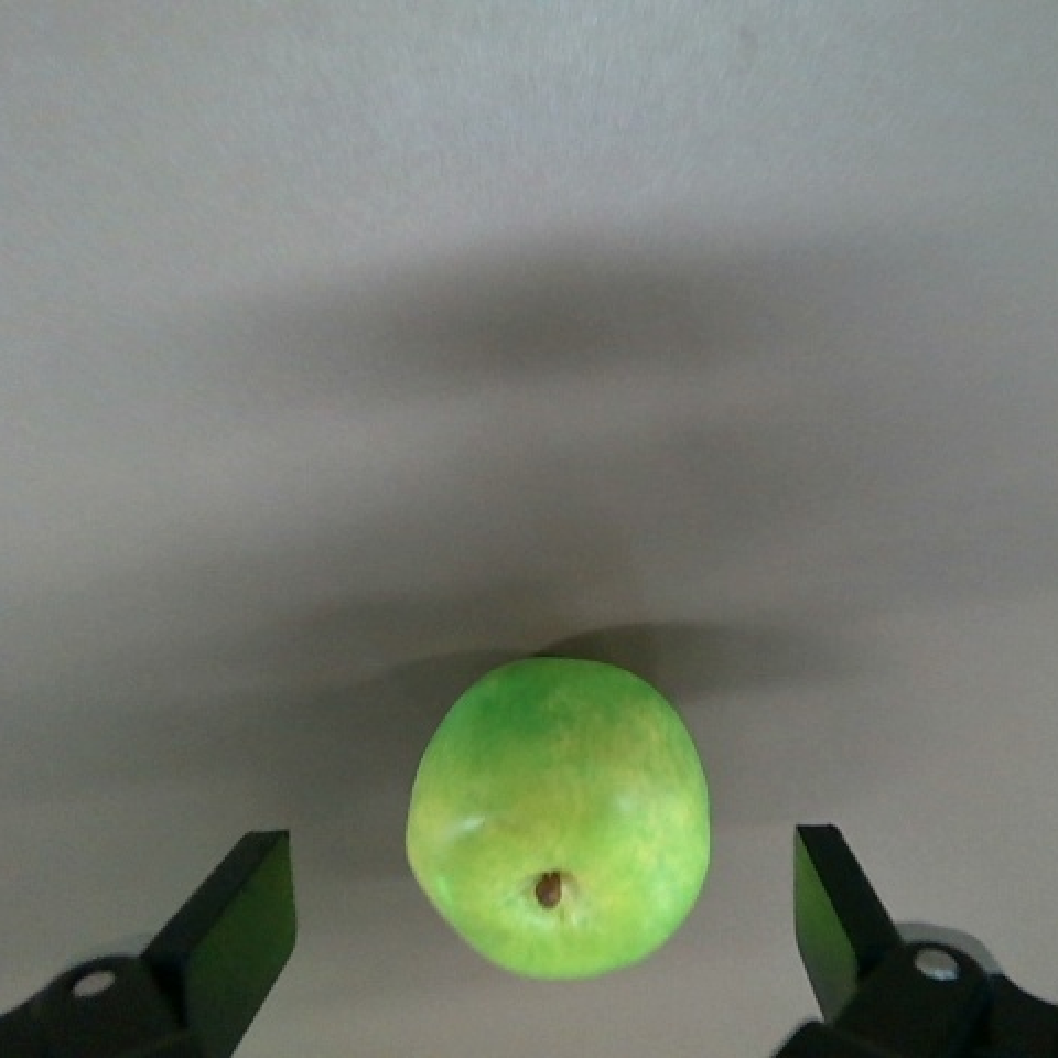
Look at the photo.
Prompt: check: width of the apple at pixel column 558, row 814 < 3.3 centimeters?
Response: No

